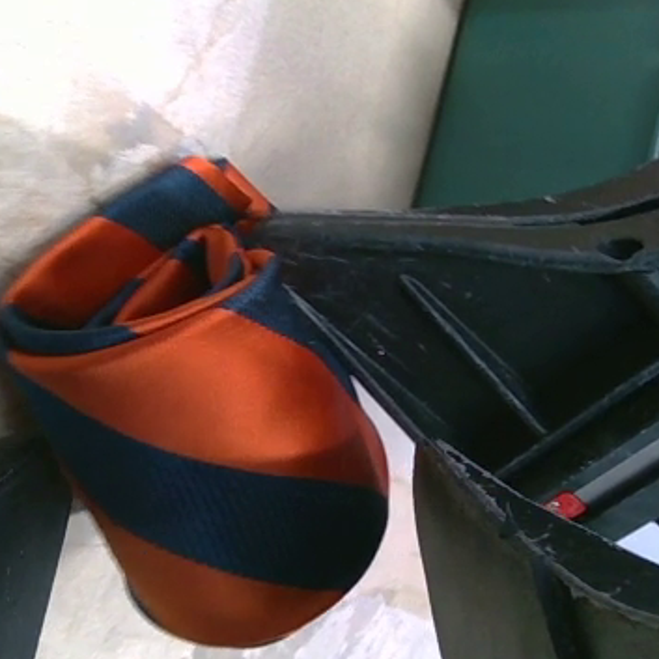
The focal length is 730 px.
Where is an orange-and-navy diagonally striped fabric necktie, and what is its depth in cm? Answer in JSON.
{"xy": [198, 411], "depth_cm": 12.4}
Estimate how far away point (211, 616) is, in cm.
13.5
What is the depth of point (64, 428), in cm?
12.6
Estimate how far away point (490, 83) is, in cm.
27.9
